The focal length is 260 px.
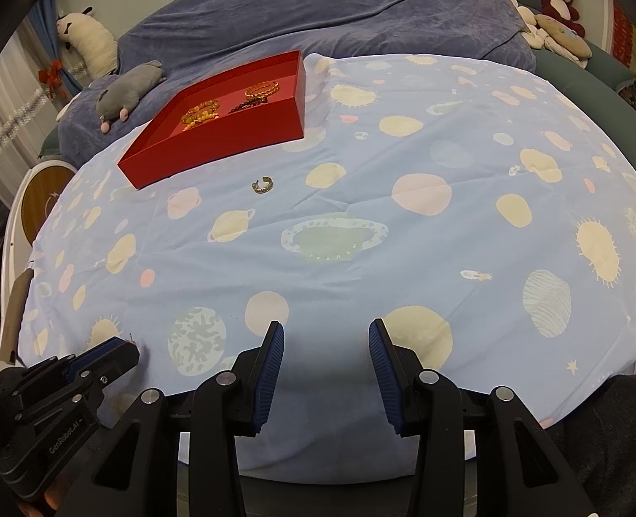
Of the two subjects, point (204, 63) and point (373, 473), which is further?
point (204, 63)

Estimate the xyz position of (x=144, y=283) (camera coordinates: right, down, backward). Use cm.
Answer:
(-15.3, 2.1, -19.4)

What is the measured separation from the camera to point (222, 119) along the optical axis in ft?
0.726

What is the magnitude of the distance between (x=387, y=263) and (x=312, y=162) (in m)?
0.121

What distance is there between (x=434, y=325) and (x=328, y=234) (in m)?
0.092

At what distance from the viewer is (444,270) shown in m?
0.147

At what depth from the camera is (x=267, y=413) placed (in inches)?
3.12

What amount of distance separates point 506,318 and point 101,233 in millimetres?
427

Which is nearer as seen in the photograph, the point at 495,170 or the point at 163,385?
the point at 163,385

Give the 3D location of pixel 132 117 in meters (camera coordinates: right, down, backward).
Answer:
(-0.791, -0.603, -0.782)

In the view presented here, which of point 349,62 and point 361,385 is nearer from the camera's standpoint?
point 361,385

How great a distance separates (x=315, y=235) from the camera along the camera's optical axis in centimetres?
18.1

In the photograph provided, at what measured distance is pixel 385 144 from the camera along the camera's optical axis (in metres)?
0.222

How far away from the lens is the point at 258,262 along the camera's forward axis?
0.586ft

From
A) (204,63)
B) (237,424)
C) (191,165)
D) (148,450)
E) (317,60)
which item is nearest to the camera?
(148,450)

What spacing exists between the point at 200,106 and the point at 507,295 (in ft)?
1.690

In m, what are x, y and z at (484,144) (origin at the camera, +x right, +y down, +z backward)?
(0.164, -0.115, -0.203)

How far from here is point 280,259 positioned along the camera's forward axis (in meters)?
0.176

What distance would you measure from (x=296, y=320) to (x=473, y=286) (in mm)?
110

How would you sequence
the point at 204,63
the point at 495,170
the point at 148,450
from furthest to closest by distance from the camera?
the point at 204,63
the point at 495,170
the point at 148,450

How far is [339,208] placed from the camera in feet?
0.623

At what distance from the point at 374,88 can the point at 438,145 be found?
0.516 feet

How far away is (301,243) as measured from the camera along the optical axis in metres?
0.179
